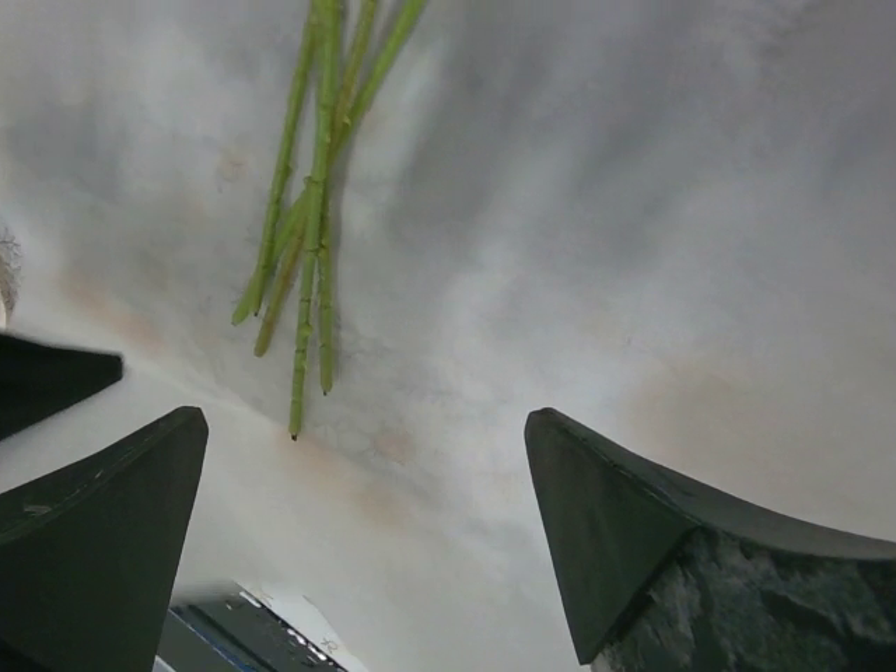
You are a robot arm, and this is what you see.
Q1. How far should the end effector advance along its axis to be level with the stem at (303, 321)?
a) 9.1 centimeters
b) 3.1 centimeters
c) 4.4 centimeters
d) 6.3 centimeters
A1. a) 9.1 centimeters

Q2. Please say whether the stem at (303, 321) lies to the right of the robot's hand.
a) Yes
b) No
A2. b) No

